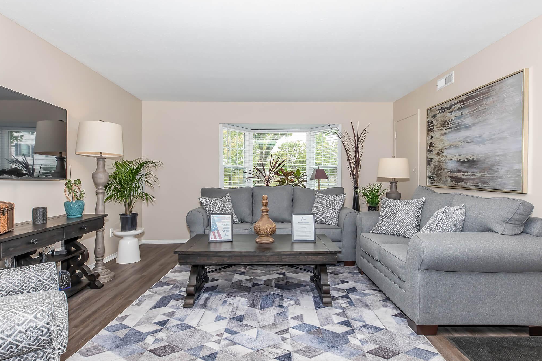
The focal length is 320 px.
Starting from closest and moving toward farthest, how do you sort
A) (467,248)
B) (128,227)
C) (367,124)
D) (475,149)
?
(467,248)
(475,149)
(128,227)
(367,124)

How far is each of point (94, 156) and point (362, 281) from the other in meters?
3.29

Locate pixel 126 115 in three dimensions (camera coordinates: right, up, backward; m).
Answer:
(-2.16, 0.98, -4.85)

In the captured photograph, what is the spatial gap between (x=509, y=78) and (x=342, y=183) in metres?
3.03

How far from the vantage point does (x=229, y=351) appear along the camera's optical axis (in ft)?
6.57

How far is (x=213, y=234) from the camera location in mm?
3147

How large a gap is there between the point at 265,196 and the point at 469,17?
2318 millimetres

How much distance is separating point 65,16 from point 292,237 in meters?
2.70

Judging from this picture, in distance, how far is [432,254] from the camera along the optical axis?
2.10 m

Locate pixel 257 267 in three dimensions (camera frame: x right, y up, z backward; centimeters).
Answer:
(-17, -108, -393)

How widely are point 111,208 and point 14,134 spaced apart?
6.76 feet

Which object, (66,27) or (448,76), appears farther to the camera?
(448,76)

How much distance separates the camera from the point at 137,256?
14.0 feet

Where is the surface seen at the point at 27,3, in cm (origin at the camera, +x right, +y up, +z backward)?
(-180, 131, -242)

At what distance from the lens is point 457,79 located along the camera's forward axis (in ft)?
11.7

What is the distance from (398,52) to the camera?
3257 millimetres

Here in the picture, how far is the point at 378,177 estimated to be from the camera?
5374 mm

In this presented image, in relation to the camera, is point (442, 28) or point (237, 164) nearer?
point (442, 28)

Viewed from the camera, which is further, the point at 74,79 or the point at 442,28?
the point at 74,79

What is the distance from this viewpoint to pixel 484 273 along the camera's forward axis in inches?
84.8

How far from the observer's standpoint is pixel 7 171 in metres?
2.53

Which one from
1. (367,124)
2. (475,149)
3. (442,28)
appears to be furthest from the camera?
(367,124)

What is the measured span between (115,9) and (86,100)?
169cm
